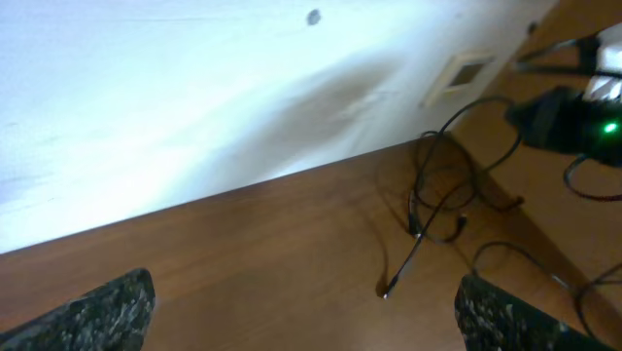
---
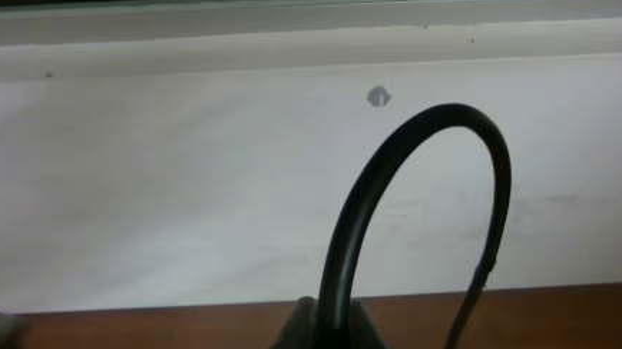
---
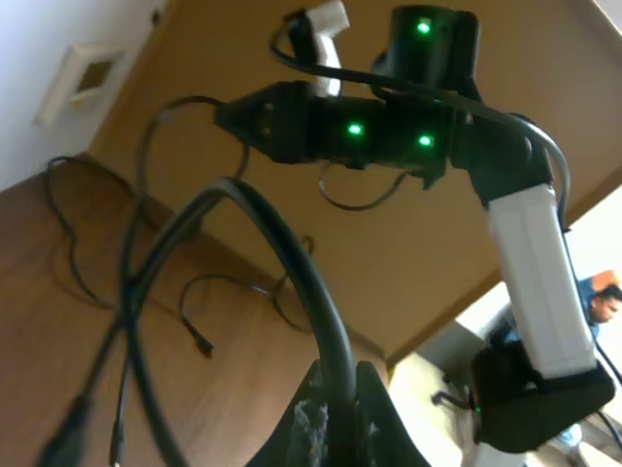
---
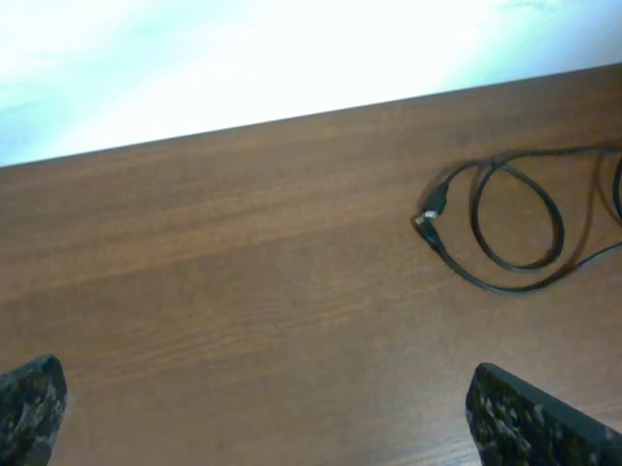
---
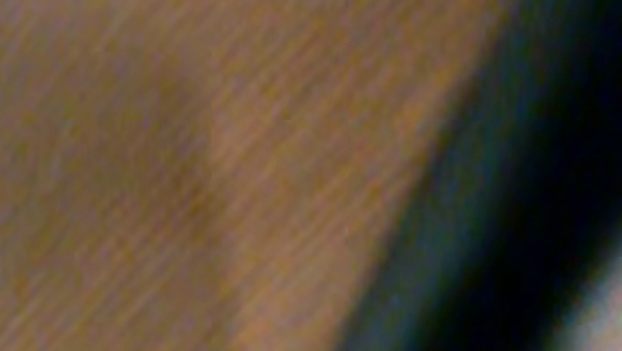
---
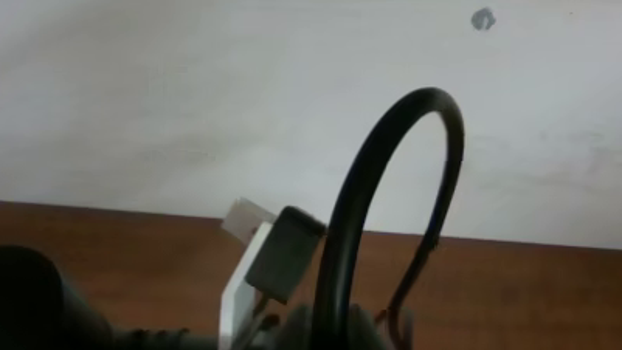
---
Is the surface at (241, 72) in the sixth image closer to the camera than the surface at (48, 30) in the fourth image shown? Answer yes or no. No.
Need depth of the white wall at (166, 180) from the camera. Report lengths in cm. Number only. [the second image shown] 42.0
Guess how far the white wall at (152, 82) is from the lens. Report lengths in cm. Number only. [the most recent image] 45.9
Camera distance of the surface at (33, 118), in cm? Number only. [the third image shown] 61.6
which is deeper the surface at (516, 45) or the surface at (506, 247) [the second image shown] surface at (506, 247)
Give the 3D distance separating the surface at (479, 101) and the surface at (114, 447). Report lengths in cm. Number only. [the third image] 53.1
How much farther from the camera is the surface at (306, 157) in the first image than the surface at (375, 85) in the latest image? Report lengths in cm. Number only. 19.4
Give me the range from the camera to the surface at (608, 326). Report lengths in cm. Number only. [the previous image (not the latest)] 11.3
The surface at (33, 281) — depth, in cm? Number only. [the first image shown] 42.2
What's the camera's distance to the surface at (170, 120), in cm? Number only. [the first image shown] 38.8
